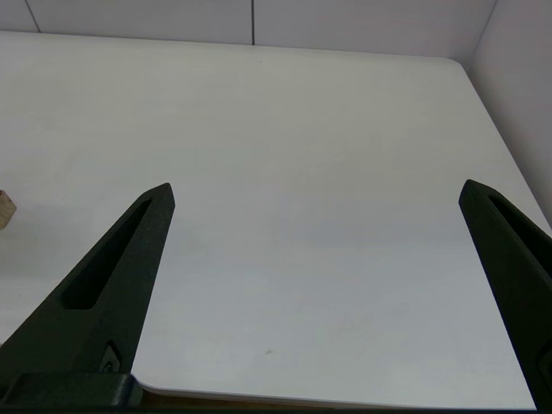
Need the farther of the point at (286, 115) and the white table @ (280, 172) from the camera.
The point at (286, 115).
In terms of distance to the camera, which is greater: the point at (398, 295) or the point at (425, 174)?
The point at (425, 174).
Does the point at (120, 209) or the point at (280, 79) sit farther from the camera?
The point at (280, 79).
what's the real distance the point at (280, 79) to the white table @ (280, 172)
Approx. 22.9 centimeters.
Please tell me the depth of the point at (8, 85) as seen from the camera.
Approx. 55.2 centimeters.
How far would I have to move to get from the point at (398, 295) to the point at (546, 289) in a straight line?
Approx. 24.9 centimeters.
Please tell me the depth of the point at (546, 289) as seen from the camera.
Approx. 7.6 centimeters.
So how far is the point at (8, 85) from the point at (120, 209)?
Approx. 34.5 centimeters.
